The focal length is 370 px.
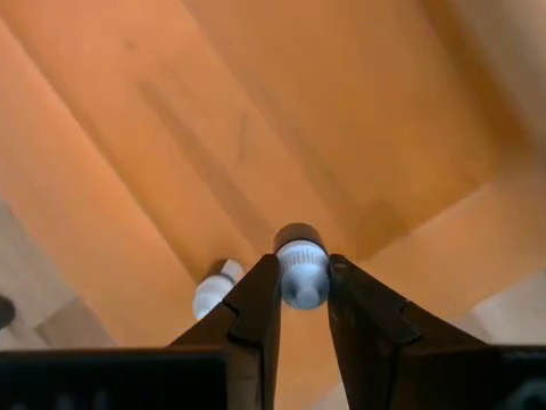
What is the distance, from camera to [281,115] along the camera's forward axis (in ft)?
0.598

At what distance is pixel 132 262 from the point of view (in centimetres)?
20.1

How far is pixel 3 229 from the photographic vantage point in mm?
201

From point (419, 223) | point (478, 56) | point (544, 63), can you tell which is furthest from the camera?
point (419, 223)

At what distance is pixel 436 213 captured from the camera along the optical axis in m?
0.186

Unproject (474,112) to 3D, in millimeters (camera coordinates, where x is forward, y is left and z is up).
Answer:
(176, -97, 44)

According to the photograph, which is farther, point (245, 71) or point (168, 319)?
point (168, 319)

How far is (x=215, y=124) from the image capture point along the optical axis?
0.185m

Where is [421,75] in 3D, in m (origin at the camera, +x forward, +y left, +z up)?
(0.175, -0.071, 0.062)

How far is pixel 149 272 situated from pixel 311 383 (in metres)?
0.108

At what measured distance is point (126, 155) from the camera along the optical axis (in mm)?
190

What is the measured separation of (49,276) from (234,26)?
168 mm

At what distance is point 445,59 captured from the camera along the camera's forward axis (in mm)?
173

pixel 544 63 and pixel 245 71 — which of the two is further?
pixel 245 71

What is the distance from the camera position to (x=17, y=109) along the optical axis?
0.190 metres

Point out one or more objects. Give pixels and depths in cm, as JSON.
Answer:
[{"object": "orange bin", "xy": [276, 125], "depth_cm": 18.3}, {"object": "bottle", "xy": [300, 273], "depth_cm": 10.1}]

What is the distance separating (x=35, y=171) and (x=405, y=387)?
0.684ft

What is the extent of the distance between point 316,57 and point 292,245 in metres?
0.108
